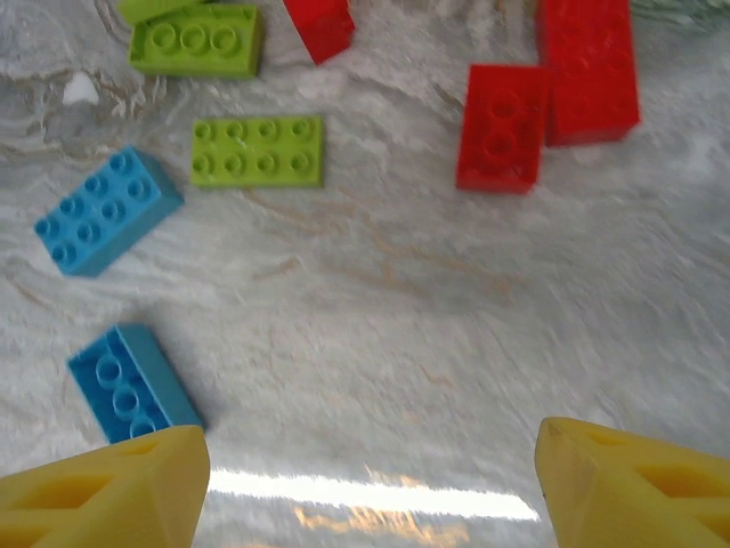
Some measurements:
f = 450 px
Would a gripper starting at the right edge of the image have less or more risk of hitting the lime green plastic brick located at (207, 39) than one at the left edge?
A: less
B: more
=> A
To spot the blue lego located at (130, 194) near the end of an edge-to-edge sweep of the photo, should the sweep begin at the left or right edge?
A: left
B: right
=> B
